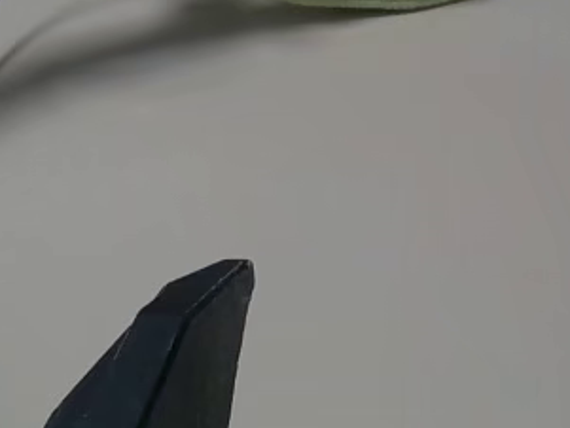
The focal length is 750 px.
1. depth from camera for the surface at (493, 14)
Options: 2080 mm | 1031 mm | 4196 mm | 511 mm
511 mm
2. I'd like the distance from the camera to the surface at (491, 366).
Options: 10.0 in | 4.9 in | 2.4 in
10.0 in
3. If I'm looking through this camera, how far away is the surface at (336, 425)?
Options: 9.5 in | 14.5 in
9.5 in
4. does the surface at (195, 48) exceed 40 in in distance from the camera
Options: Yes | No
No
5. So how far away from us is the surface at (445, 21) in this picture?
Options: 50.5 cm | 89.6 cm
50.5 cm
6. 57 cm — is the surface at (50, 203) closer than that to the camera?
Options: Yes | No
Yes
